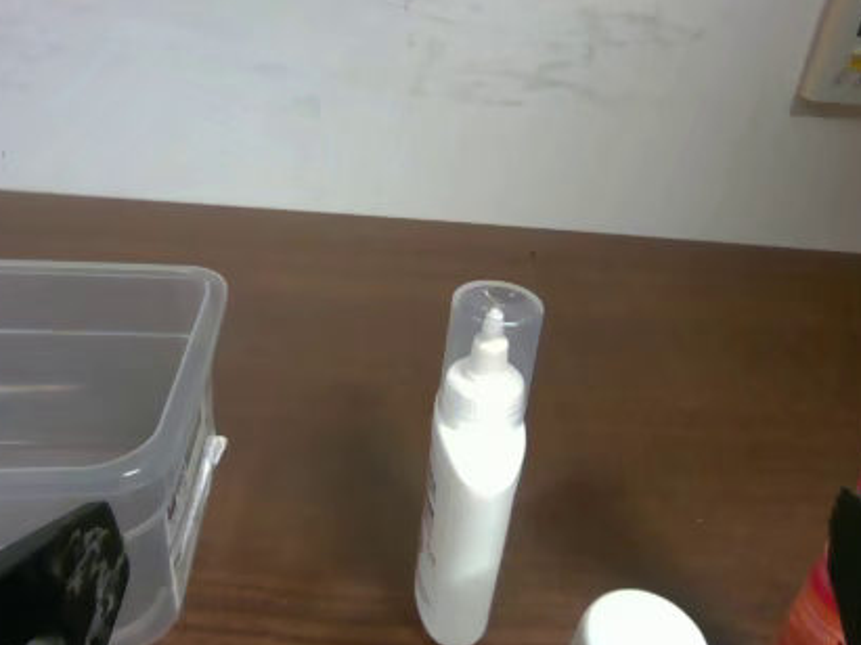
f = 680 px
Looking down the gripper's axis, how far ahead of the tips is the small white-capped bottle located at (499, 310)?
0.119 m
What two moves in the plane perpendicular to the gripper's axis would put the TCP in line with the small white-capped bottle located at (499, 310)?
0.015 m right, 0.023 m down
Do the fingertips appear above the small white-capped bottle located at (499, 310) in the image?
no
